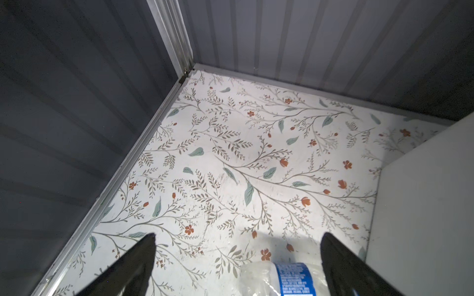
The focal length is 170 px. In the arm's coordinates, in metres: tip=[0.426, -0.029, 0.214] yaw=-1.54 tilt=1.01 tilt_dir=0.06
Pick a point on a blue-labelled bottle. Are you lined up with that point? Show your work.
Blue-labelled bottle: at (282, 279)
Where the gripper would land, going straight down: (241, 251)
Error right in the image ≈ 0.050 m
Error up in the image ≈ -0.030 m
Image right, in the arm's axes = (cos(yaw), sin(yaw)) = (cos(-1.54), sin(-1.54)) = (0.031, -1.000)
Image up, in the arm's axes = (-sin(yaw), cos(yaw)) = (1.000, 0.031)
Move = error right × image right + error up × image up = 0.050 × (0.031, -1.000) + (-0.030) × (1.000, 0.031) = (-0.028, -0.051) m
New position = tip + move = (0.426, -0.029) + (-0.028, -0.051) = (0.398, -0.080) m
Distance to move = √((-0.028)² + (-0.051)²) = 0.058 m
Lined up (within 0.02 m)? 0.058 ≥ 0.02, so no
